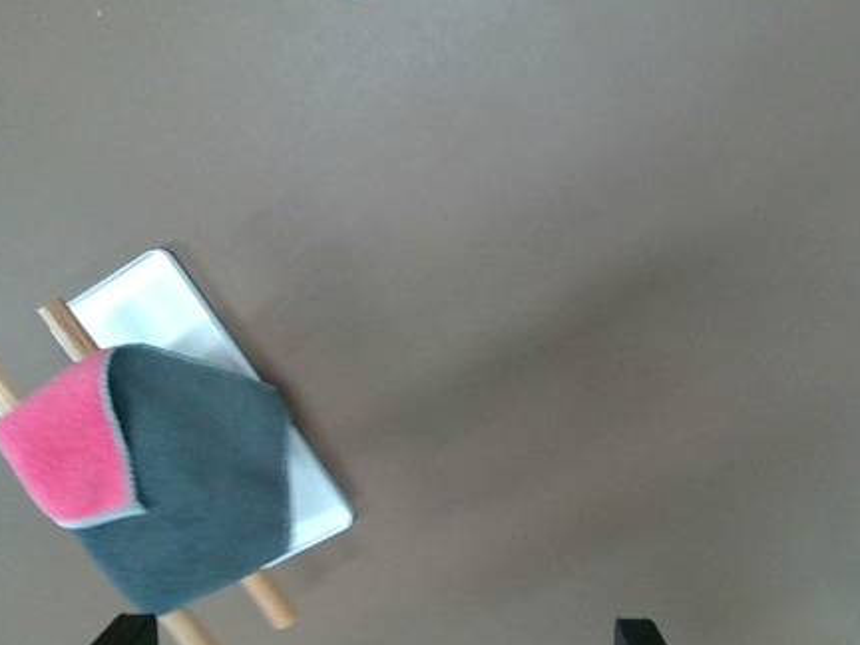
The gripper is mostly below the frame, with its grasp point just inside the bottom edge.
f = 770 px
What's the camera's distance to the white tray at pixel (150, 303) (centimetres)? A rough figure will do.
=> ~53 centimetres
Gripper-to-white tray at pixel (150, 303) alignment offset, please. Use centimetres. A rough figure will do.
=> left 19 centimetres and up 6 centimetres
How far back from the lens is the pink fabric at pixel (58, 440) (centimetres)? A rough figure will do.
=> ~41 centimetres
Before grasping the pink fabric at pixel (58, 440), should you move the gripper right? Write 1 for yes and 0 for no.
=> 0
